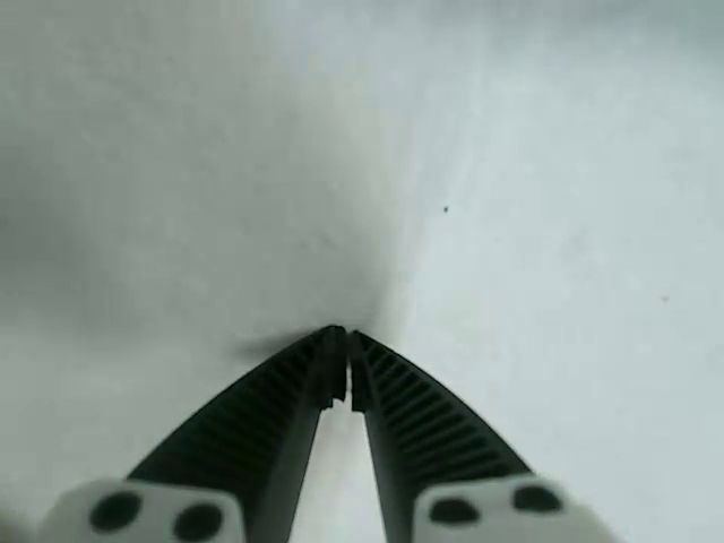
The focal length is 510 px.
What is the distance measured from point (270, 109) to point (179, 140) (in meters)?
0.024

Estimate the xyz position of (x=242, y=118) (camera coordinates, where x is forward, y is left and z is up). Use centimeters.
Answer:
(12.5, 3.2, 3.8)

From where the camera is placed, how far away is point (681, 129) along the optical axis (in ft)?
0.432

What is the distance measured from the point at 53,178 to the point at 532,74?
0.121 metres

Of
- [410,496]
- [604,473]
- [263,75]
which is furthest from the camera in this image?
[604,473]

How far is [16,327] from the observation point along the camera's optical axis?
13.9 centimetres

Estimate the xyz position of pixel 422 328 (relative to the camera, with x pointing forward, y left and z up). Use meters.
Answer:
(0.147, -0.014, -0.016)

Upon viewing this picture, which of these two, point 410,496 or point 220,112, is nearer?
point 410,496

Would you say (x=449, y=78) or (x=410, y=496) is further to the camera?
(x=449, y=78)

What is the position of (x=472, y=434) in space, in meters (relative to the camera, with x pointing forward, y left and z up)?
(0.093, -0.018, -0.030)

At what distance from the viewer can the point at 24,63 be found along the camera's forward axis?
11.9 centimetres

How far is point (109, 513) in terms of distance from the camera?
7.2 cm

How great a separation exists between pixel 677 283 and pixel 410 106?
9.2 cm

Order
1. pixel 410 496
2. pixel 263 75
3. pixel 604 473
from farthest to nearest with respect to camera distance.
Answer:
pixel 604 473 → pixel 263 75 → pixel 410 496

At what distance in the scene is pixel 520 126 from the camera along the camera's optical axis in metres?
0.129

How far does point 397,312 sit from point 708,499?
0.131 meters

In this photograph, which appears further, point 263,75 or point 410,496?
point 263,75

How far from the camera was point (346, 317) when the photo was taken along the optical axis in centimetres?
14.4

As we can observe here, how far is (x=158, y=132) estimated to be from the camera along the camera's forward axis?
0.125 m

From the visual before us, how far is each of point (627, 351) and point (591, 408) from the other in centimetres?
2.2

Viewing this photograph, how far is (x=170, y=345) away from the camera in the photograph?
0.144 metres

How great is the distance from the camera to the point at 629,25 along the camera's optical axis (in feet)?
0.400

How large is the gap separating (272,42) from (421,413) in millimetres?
90
